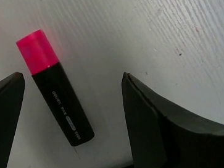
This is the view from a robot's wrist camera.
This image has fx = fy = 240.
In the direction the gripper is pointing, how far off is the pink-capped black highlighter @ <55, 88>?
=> 0.024 meters
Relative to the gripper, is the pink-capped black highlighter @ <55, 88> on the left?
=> Yep
